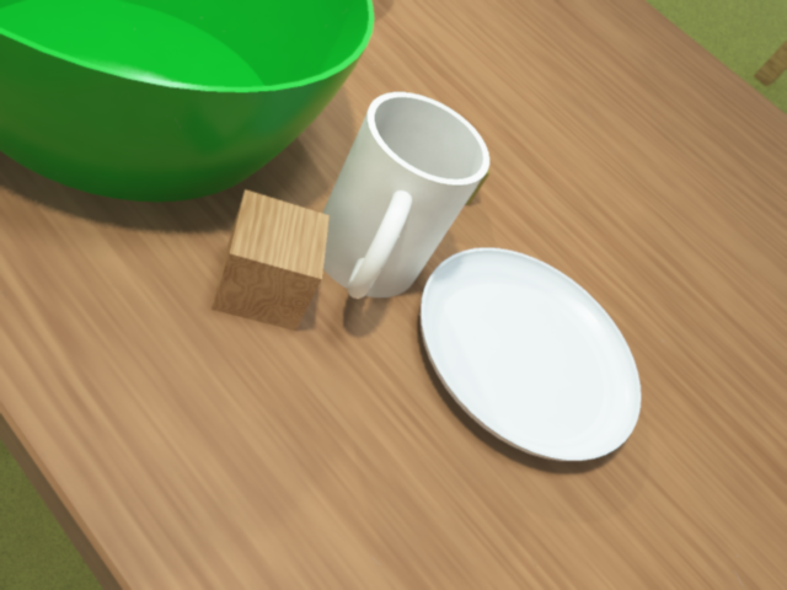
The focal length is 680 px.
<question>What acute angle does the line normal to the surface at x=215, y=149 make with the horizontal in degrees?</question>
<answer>16</answer>
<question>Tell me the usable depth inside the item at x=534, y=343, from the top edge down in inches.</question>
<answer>0.5</answer>
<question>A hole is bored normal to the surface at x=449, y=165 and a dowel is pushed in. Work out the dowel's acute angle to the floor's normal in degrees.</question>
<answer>90</answer>
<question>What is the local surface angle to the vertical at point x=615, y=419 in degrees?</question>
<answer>60</answer>
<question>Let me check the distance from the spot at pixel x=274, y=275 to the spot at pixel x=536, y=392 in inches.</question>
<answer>6.5</answer>
